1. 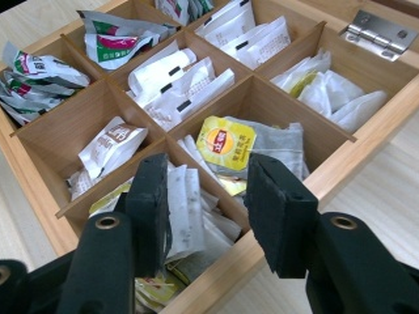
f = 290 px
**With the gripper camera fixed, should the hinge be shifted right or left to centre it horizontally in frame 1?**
Left

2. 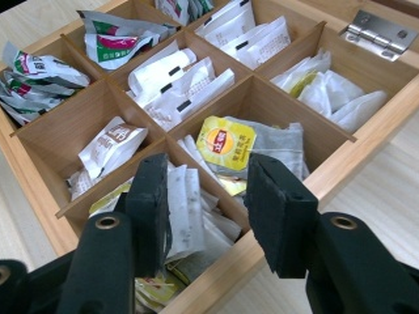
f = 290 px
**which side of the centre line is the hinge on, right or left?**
Right

